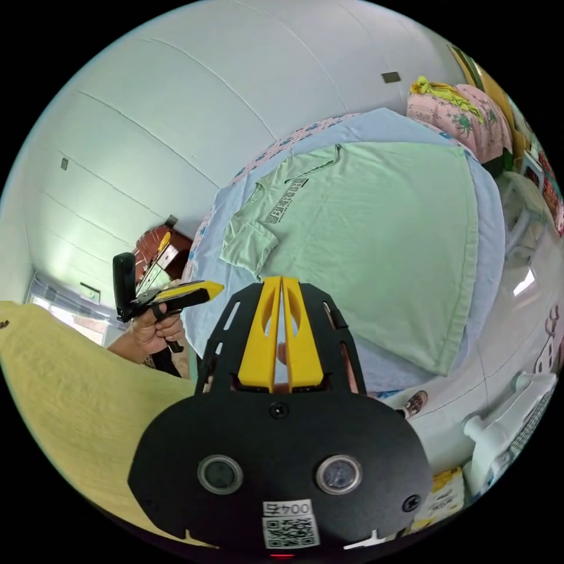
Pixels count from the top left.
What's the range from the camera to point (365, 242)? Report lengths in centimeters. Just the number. 30.1
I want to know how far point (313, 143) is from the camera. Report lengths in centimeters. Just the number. 56.2
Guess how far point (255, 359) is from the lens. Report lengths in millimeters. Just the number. 66
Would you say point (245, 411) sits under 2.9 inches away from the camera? yes
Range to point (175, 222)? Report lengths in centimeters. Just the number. 119.0
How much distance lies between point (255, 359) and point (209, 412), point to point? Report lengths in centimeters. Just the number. 2.9
